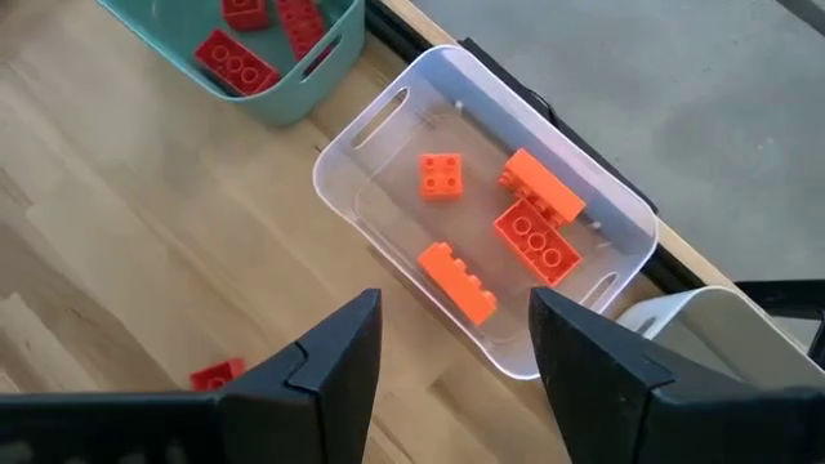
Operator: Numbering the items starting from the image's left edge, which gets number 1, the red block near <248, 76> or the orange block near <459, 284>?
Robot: the red block
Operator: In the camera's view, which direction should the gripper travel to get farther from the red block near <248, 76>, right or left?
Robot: right
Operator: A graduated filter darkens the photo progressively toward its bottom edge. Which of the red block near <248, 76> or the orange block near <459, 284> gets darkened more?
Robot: the orange block
